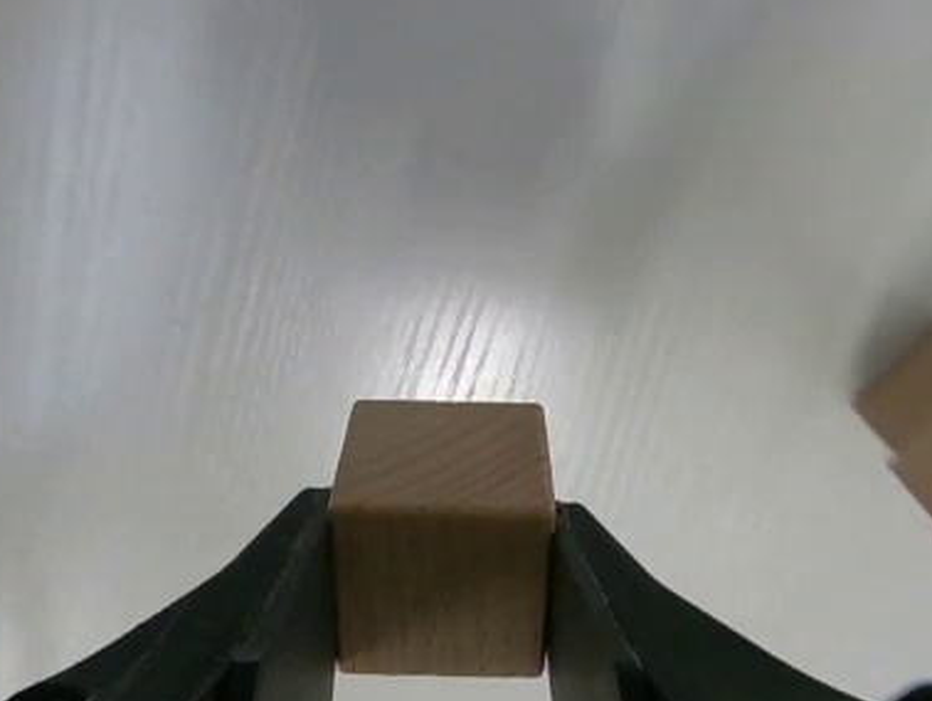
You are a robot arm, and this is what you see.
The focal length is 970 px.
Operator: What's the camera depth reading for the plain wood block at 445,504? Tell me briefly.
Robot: 0.128m or so.
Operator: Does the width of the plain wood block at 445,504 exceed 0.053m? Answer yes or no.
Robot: No
